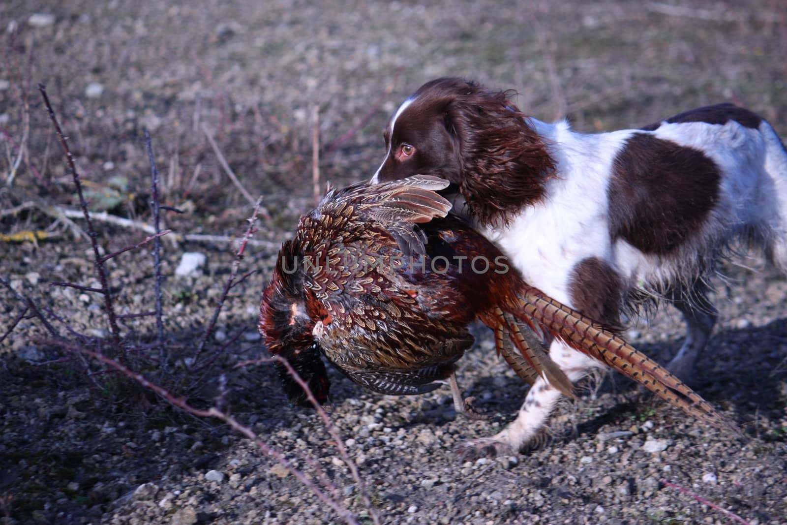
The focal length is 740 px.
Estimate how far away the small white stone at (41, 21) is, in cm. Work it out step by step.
Edge pixels: (27, 20), (54, 20)
Physical size ≈ 28.0 cm
Apparent size = 54 - 27 = 27 px
Distance from the camera = focal length · physical size / apparent size = 740 · 28.0 / 27 = 767.4 cm
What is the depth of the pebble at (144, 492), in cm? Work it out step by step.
Edge pixels: (132, 494), (158, 489)
Physical size ≈ 9.3 cm
Apparent size = √((158 - 132)² + (494 - 489)²) = 26 px
Distance from the camera = focal length · physical size / apparent size = 740 · 9.3 / 26 = 264.7 cm
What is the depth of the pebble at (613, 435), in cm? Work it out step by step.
Edge pixels: (597, 438), (633, 434)
Physical size ≈ 15.6 cm
Apparent size = √((633 - 597)² + (438 - 434)²) = 36 px
Distance from the camera = focal length · physical size / apparent size = 740 · 15.6 / 36 = 320.7 cm
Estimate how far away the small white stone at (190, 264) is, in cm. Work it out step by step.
Edge pixels: (177, 265), (204, 265)
Physical size ≈ 14.9 cm
Apparent size = 204 - 177 = 27 px
Distance from the camera = focal length · physical size / apparent size = 740 · 14.9 / 27 = 408.4 cm
